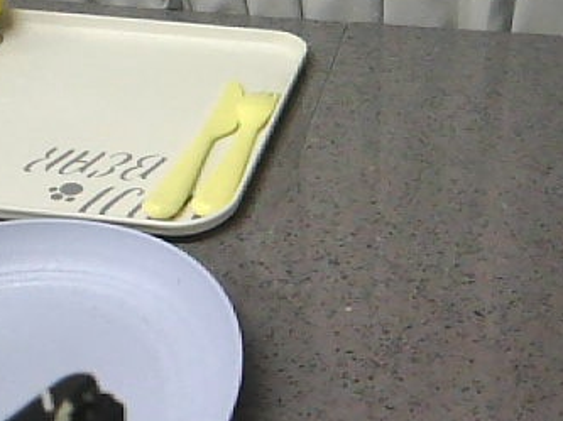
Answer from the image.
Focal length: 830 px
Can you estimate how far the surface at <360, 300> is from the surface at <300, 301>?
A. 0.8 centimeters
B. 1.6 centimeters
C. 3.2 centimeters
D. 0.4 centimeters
C

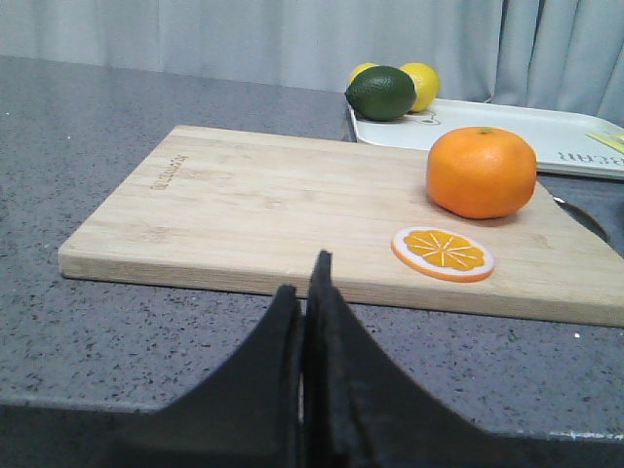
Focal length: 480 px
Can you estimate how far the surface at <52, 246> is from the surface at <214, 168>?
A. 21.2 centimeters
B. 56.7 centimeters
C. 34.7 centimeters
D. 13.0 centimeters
D

